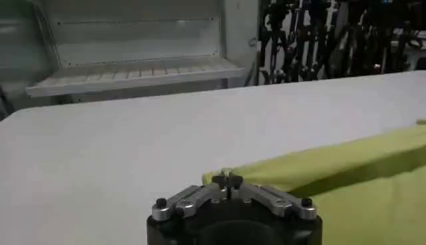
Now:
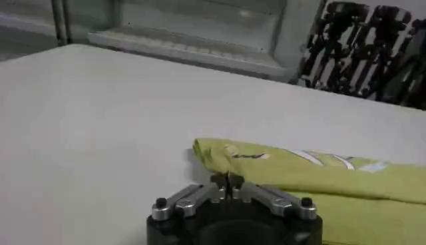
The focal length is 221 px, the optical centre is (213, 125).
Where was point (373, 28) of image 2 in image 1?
[306, 11]
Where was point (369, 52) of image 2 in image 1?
[309, 33]
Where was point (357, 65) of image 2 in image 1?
[303, 47]
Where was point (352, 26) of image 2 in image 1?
[289, 13]
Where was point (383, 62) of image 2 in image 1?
[323, 38]
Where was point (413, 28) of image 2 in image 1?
[336, 3]
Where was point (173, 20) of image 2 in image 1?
[116, 48]
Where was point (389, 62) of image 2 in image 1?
[326, 36]
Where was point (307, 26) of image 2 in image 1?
[252, 20]
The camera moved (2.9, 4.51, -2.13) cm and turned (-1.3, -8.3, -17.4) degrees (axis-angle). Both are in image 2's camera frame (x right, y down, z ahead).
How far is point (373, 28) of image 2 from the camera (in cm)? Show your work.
Match in image 1: (306, 11)
Lens distortion: small
With the camera's turn undone = (306, 11) rotated by (1.3, 8.3, 17.4) degrees = (382, 36)
Shift in x = 382 - 373 = 9 px, too small to triangulate
Depth ≈ 113.6 cm
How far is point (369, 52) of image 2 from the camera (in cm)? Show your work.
Match in image 1: (309, 33)
Lens distortion: small
With the camera's turn undone = (309, 33) rotated by (1.3, 8.3, 17.4) degrees = (378, 60)
Shift in x = 378 - 369 = 9 px, too small to triangulate
Depth ≈ 117.9 cm
